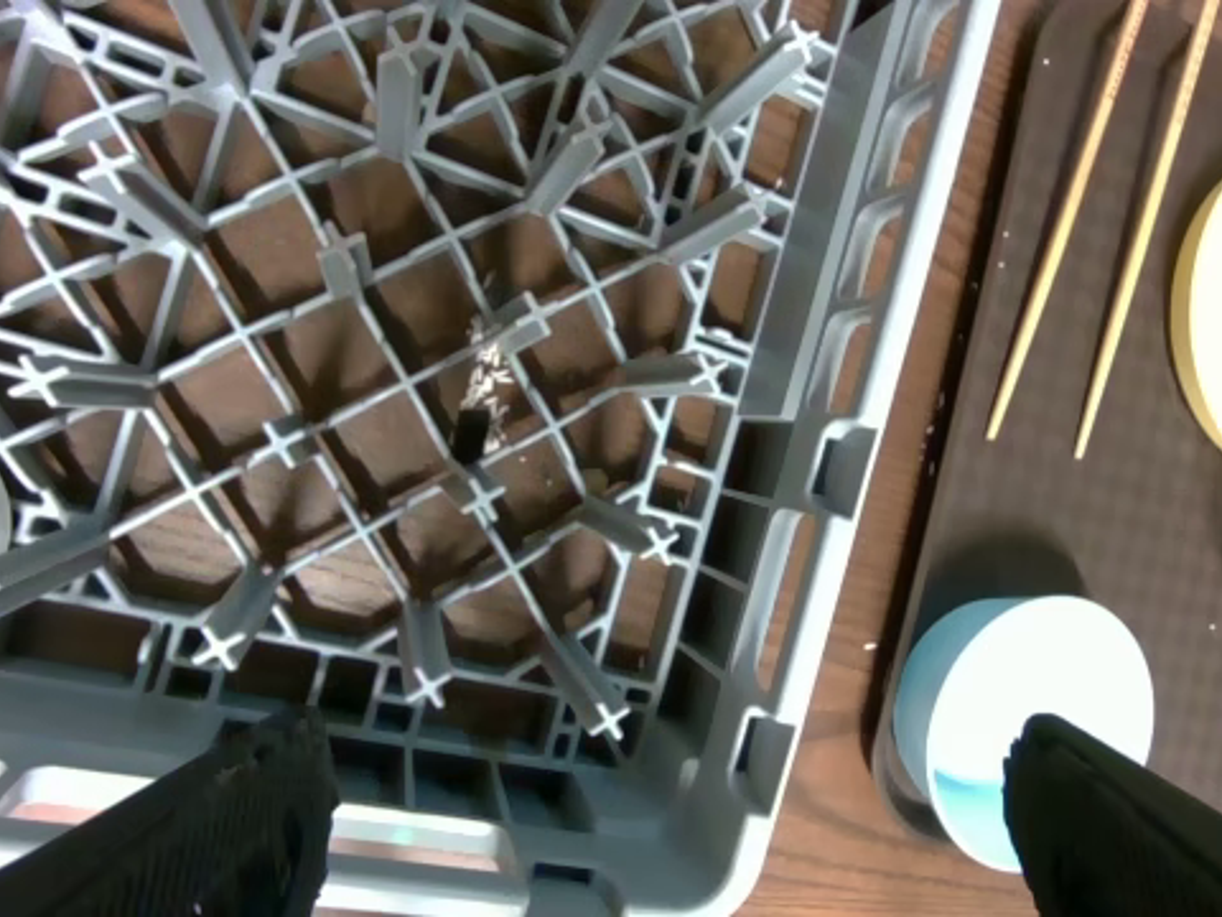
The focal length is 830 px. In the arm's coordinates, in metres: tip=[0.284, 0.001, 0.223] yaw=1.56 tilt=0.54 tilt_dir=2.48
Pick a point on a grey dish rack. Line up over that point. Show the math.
Grey dish rack: pixel (596, 813)
Where the gripper would land: (459, 530)
Offset right in the image: about 0.043 m
Offset up in the image: about -0.097 m
Image right, in the arm's axes = (cos(yaw), sin(yaw)) = (cos(1.56), sin(1.56)) = (0.011, 1.000)
Image up, in the arm's axes = (-sin(yaw), cos(yaw)) = (-1.000, 0.011)
Move = offset right * image right + offset up * image up = 0.043 * (0.011, 1.000) + (-0.097) * (-1.000, 0.011) = (0.097, 0.042) m
Target = tip + move = (0.284, 0.001) + (0.097, 0.042) = (0.381, 0.043) m
Distance to move = sqrt(0.097^2 + 0.042^2) = 0.106 m
Lined up already (within 0.02 m)? 0.106 >= 0.02, so no
